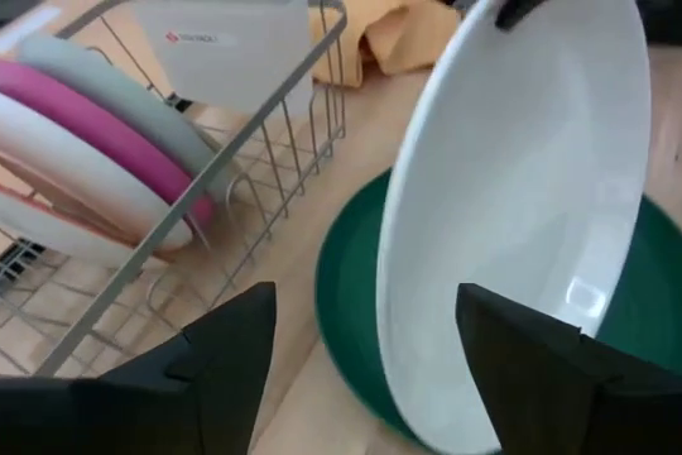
Along the hand's up/down axis, how far is the white plate at pixel x=9, y=128 from the gripper's pointing line? Report lengths in millimeters.

I'd say 29 millimeters up.

With depth held fixed, what translation aligns the gripper with the rack at pixel x=48, y=316? Report lengths in millimeters.

283 millimeters left and 157 millimeters down.

Advance the TCP 80 millimeters along its approach direction: would it remain short of the white plate at pixel x=9, y=128?

yes

How far across, left or right, is the white plate at pixel x=9, y=128 from the jaws? Report lengths in millimeters.

Around 212 millimeters left.

